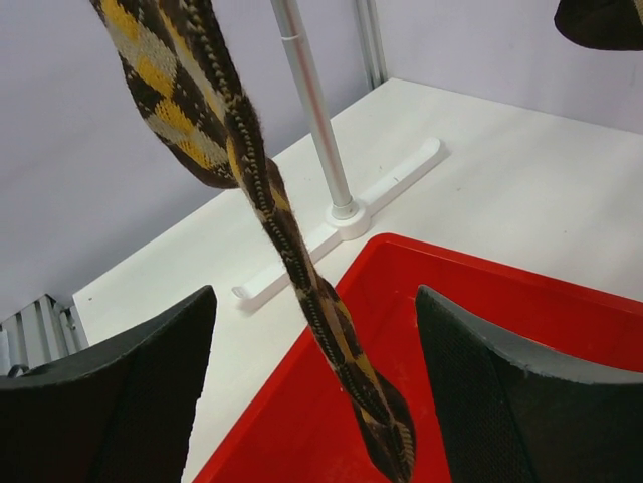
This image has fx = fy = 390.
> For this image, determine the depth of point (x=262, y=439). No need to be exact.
Roughly 31 cm.
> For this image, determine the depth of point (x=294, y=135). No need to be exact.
Roughly 77 cm.
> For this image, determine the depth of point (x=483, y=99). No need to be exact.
Roughly 65 cm.
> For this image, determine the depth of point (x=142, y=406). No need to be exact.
Roughly 9 cm.
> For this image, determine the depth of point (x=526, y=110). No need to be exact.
Roughly 60 cm.
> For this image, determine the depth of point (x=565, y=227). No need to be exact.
Roughly 43 cm.
